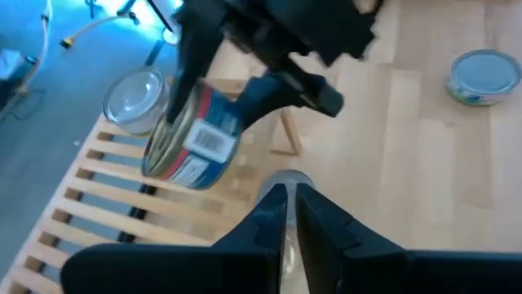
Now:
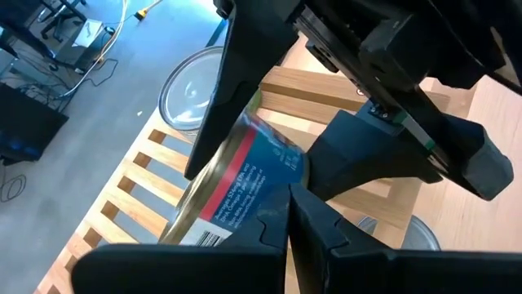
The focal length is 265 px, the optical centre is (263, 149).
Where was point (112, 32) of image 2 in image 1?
[34, 61]
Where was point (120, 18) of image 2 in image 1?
[42, 47]
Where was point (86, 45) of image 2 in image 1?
[4, 77]
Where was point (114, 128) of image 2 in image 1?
[47, 162]
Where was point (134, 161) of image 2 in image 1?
[87, 156]
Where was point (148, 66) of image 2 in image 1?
[80, 94]
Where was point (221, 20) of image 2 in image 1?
[154, 44]
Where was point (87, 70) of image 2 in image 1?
[8, 103]
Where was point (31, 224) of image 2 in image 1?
out of view
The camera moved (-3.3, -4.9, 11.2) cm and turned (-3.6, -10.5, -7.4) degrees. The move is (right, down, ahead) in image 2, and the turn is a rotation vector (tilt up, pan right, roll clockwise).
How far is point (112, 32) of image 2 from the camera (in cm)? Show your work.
Match in image 1: (34, 61)
Lens distortion: small
Without the rotation = (34, 61) rotated by (3.6, 10.5, 7.4) degrees = (116, 31)
Disparity in x = 116 - 112 = 4 px, too small to triangulate
Estimated depth ≈ 248.8 cm
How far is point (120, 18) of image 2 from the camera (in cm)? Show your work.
Match in image 1: (42, 47)
Lens distortion: small
Without the rotation = (42, 47) rotated by (3.6, 10.5, 7.4) degrees = (123, 18)
Disparity in x = 123 - 120 = 3 px, too small to triangulate
Estimated depth ≈ 259.1 cm
